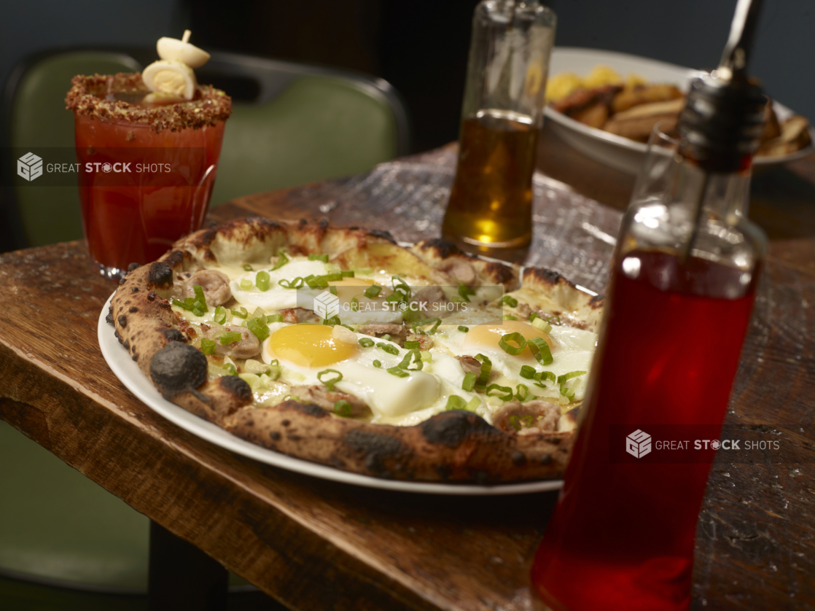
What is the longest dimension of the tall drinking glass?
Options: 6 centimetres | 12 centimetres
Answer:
12 centimetres
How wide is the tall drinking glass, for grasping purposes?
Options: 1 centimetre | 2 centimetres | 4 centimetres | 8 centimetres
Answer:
8 centimetres
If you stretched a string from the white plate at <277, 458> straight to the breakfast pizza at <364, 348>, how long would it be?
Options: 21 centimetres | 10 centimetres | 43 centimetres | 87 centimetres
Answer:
10 centimetres
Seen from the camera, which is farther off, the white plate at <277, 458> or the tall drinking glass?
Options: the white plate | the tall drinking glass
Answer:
the tall drinking glass
